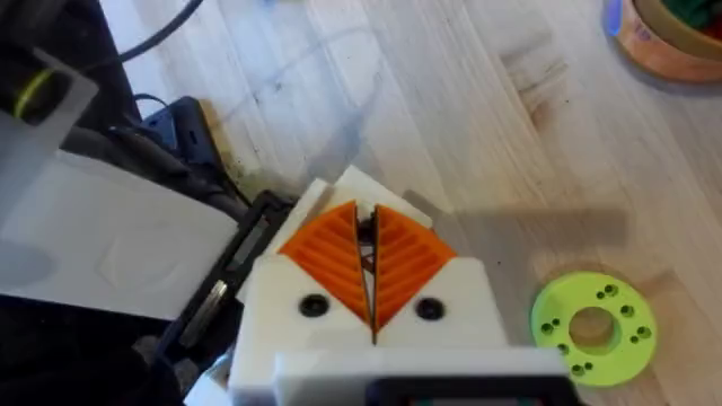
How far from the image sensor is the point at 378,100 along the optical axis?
0.392 meters

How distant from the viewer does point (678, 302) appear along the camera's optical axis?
328 mm

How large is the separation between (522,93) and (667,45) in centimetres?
10.9

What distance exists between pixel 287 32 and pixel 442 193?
226 mm

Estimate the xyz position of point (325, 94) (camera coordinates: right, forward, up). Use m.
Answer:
(-0.040, 0.405, 0.101)

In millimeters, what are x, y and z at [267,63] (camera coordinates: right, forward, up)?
(-100, 421, 136)

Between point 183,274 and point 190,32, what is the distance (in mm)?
346

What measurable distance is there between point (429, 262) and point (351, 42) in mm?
305

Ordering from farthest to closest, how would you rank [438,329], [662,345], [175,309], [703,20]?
[662,345]
[703,20]
[175,309]
[438,329]

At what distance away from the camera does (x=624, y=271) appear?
1.107ft

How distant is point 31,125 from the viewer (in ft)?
0.423

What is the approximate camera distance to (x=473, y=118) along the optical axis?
1.215 feet

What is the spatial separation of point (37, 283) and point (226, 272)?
0.239 ft

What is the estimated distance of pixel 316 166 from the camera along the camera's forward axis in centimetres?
40.3

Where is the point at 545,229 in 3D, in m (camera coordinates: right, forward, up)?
(0.153, 0.353, -0.028)

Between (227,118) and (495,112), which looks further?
(227,118)

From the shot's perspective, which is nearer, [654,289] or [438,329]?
[438,329]

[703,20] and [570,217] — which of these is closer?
[703,20]

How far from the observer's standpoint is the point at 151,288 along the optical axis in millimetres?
184

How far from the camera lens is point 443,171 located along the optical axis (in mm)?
375

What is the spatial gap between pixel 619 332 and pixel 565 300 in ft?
0.151

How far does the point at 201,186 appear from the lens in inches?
9.22

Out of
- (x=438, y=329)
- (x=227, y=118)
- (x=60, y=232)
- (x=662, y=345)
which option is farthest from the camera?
(x=227, y=118)
